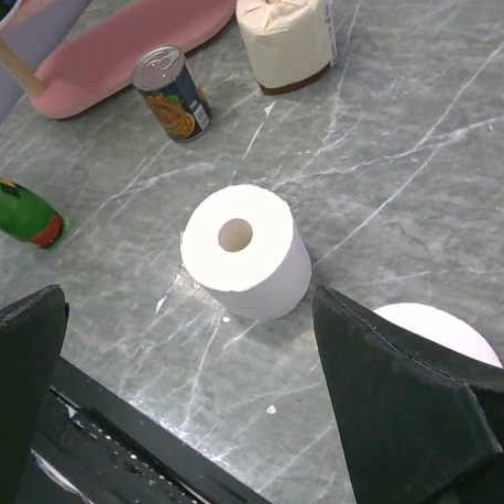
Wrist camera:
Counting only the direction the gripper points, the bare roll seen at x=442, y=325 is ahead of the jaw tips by 3.0 in.
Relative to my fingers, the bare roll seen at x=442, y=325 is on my right.
